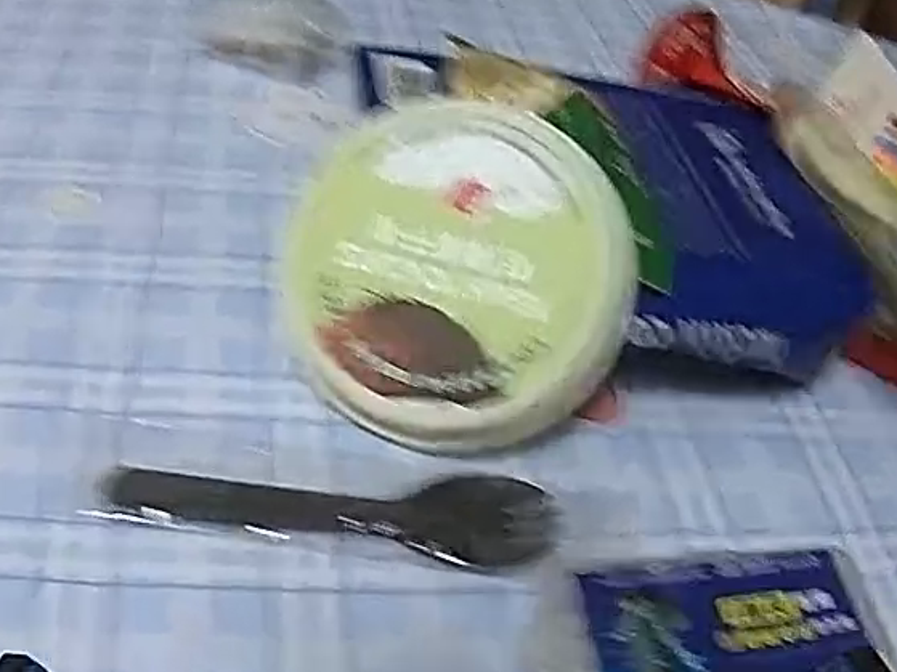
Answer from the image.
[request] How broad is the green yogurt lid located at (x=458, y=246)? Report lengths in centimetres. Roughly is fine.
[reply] About 8 centimetres across.
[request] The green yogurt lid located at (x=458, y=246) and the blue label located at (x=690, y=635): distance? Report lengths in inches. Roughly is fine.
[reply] Just about 4 inches.
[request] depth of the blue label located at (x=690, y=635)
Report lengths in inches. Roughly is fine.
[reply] 7 inches from the camera.
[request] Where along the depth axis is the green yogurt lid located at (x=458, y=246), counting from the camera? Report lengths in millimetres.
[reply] That's 231 millimetres.
